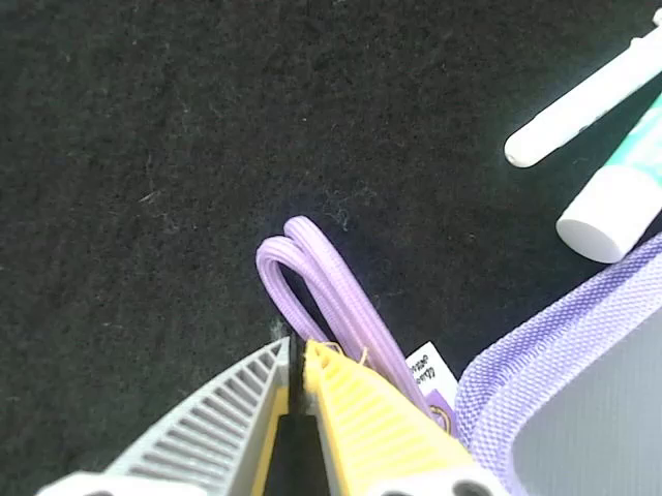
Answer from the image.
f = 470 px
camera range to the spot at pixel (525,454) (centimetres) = 14.0
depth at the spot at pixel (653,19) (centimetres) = 15.9
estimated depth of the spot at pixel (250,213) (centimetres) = 14.3
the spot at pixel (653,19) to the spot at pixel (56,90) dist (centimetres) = 19.7
